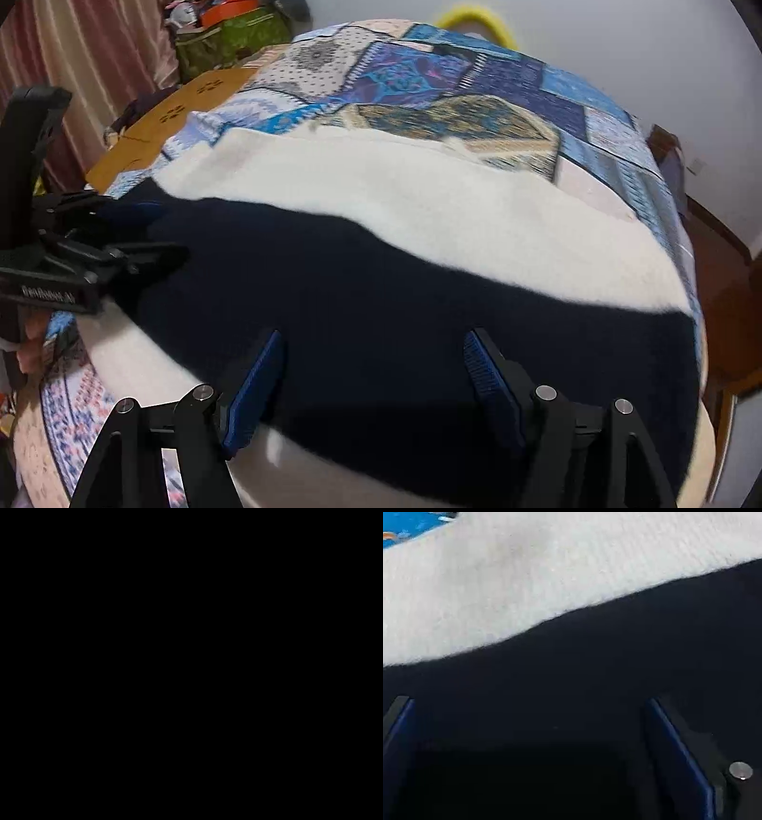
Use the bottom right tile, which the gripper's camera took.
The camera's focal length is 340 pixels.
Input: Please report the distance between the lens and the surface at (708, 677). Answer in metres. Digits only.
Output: 0.134
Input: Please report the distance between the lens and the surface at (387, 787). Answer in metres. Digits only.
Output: 0.080
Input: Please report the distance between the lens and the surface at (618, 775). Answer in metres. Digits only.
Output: 0.114
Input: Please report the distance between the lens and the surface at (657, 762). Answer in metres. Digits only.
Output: 0.108
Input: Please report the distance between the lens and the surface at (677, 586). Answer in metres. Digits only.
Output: 0.154
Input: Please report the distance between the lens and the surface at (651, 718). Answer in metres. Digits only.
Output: 0.112
